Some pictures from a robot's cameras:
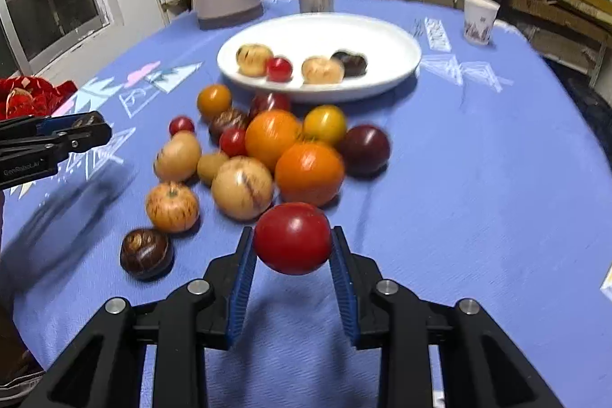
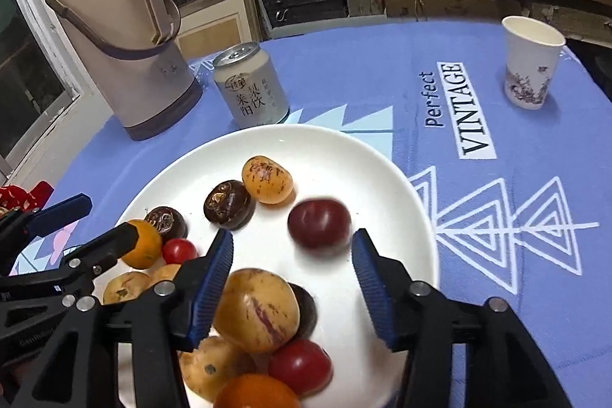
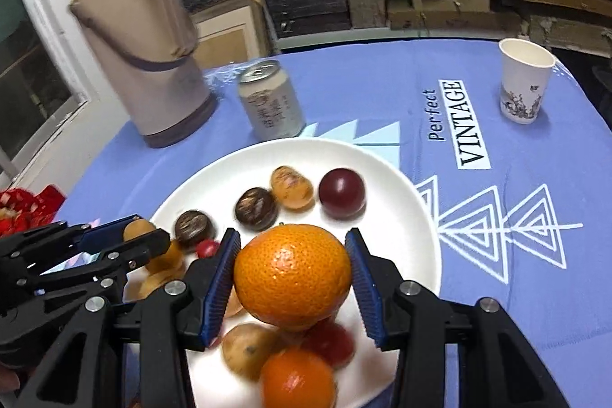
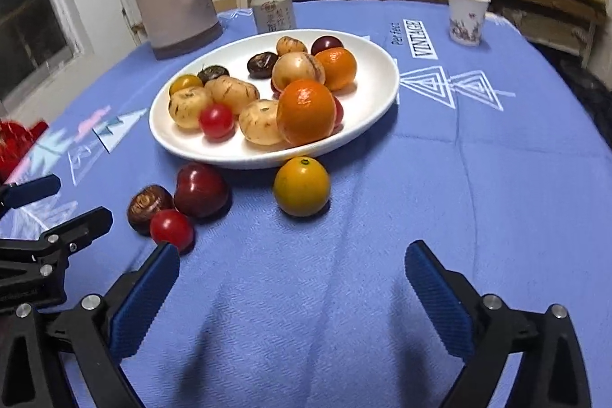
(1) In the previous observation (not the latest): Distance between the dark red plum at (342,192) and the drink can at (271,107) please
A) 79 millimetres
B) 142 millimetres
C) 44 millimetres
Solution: B
